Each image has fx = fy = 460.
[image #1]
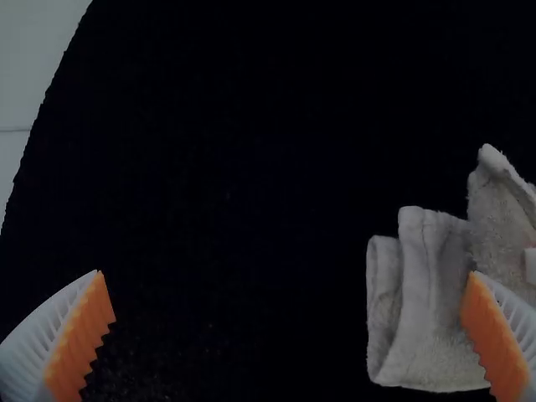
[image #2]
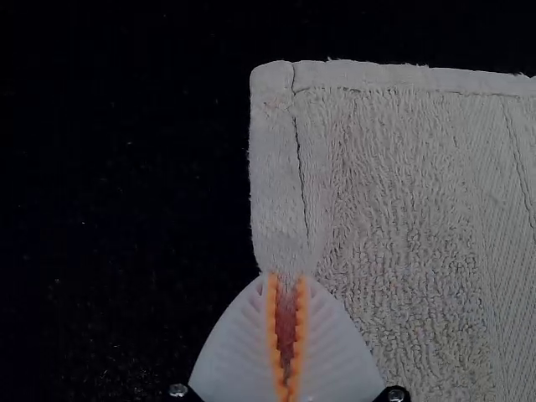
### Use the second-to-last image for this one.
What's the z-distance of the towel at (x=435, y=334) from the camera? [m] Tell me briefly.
Estimated at 0.198 m.

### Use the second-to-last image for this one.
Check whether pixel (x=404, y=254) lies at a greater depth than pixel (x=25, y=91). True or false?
False.

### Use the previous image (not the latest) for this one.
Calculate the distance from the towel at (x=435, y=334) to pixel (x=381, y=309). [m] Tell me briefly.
0.032 m

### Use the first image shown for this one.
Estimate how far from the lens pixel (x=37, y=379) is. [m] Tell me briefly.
About 0.076 m from the camera.

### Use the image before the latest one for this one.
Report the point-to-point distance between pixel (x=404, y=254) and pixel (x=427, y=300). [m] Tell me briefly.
That's roughly 0.027 m.

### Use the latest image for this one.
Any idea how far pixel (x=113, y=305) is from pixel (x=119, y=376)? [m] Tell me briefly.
About 0.021 m.

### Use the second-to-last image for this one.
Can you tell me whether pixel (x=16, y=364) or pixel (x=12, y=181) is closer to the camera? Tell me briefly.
That would be pixel (x=16, y=364).

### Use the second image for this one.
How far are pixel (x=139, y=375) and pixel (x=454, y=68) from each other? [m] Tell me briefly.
~0.143 m

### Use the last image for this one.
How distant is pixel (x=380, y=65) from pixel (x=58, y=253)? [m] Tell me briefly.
The distance is about 0.121 m.

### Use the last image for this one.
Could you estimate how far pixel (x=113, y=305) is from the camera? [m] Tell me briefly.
0.120 m, roughly.

